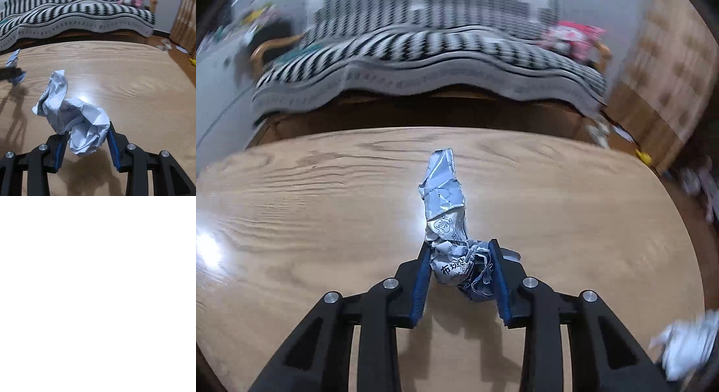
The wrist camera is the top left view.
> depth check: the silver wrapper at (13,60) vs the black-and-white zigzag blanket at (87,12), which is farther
black-and-white zigzag blanket
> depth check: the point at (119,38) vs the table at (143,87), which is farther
point at (119,38)
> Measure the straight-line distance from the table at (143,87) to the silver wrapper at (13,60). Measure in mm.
298
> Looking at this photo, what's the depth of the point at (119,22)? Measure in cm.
69.8
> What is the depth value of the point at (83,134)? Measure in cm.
9.1
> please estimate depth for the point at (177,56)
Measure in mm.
1191
